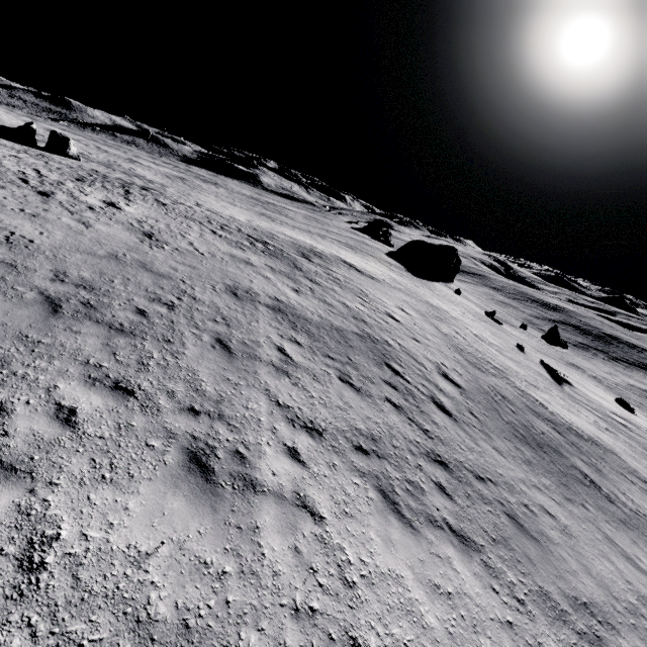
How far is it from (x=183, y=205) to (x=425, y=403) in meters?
24.1

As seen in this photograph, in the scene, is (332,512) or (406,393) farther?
(406,393)

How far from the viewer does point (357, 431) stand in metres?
8.54

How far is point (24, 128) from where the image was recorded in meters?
30.4

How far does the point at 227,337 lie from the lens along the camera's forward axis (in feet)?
31.7

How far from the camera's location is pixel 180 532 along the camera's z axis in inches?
180

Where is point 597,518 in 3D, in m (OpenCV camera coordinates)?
(9.09, 6.45, 10.72)

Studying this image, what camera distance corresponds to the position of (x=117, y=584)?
3781 mm

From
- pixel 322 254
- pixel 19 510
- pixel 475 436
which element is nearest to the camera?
pixel 19 510

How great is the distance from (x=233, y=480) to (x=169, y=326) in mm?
5060

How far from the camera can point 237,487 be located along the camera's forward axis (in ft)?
18.1

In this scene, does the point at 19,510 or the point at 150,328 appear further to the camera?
the point at 150,328

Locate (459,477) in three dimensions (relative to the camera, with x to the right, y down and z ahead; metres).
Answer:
(3.79, 4.30, 9.02)

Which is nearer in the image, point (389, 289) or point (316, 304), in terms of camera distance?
point (316, 304)

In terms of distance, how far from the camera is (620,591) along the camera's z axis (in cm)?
811

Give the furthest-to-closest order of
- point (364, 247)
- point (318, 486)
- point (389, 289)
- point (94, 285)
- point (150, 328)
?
point (364, 247) → point (389, 289) → point (94, 285) → point (150, 328) → point (318, 486)

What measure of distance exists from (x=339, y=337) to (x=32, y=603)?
1083cm

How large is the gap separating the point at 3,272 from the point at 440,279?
65.4 m

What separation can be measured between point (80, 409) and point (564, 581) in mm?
11013

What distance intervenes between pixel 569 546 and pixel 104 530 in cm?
1101

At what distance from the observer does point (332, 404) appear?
902 cm

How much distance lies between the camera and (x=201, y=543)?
179 inches

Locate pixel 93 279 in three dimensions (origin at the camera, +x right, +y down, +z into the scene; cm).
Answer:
(-681, -130, 958)
